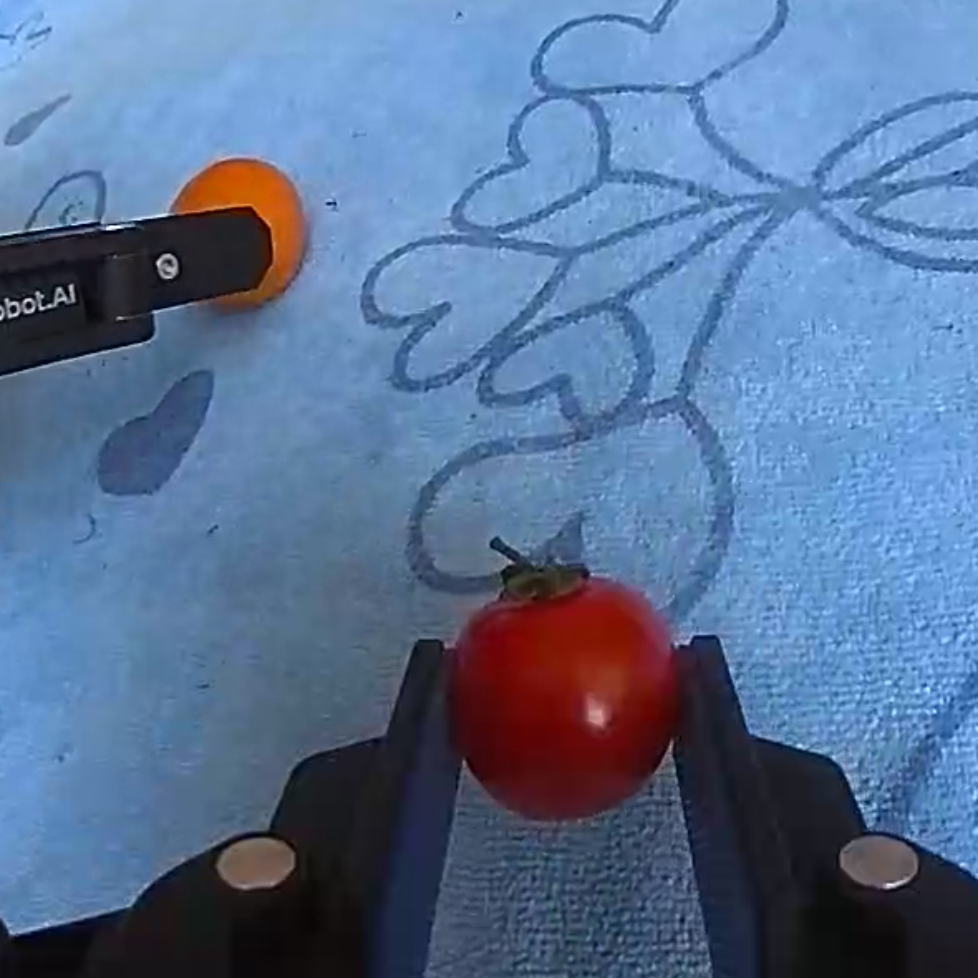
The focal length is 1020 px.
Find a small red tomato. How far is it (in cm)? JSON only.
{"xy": [561, 680], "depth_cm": 10.7}
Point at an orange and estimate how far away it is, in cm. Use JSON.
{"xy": [239, 179], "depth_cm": 24.6}
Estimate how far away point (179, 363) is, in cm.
24.8
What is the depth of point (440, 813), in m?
0.099
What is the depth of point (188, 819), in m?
0.159
